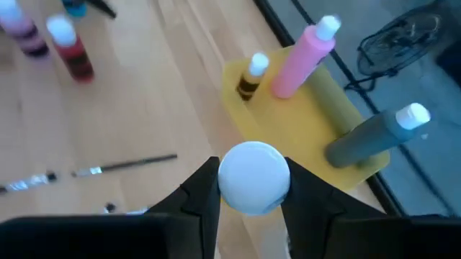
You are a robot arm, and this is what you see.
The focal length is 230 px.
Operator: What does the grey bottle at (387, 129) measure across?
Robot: ~0.049 m
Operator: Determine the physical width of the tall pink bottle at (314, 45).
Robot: ~0.045 m
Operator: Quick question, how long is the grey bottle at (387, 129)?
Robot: ~0.162 m
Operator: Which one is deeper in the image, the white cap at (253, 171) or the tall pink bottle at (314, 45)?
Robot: The tall pink bottle
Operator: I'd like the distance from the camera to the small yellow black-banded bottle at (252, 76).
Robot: ~0.359 m
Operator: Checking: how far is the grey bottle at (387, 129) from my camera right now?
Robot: ~0.301 m
